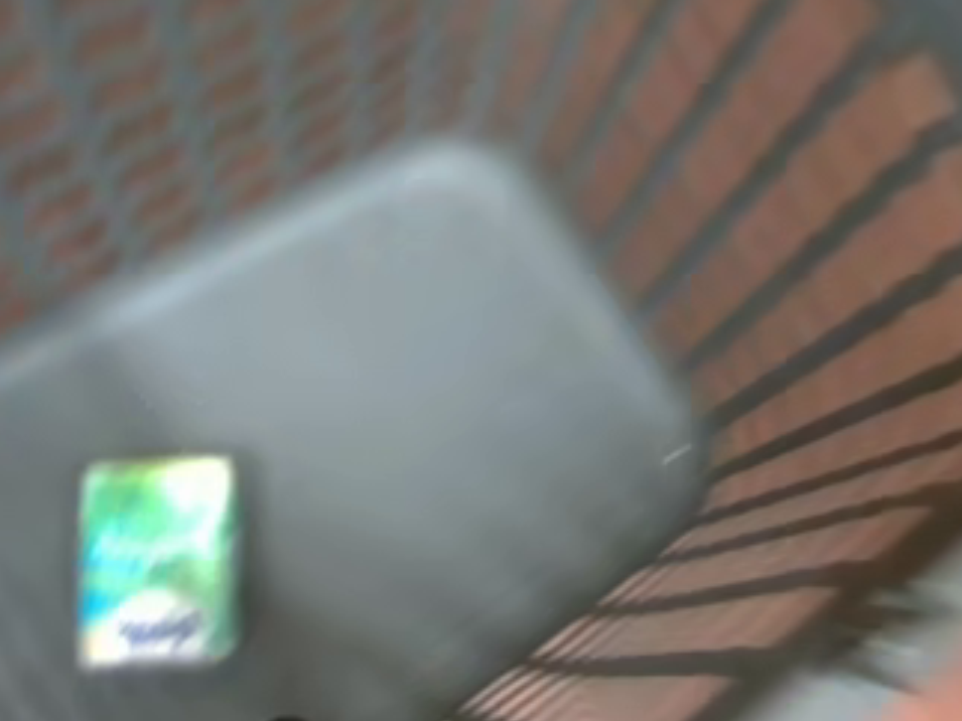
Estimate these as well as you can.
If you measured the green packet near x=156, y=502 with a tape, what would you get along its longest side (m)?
0.080
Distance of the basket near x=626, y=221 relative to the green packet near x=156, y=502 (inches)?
9.1
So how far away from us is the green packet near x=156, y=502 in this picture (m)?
0.386
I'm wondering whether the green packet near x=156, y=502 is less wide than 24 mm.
No
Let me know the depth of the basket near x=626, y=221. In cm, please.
43.7
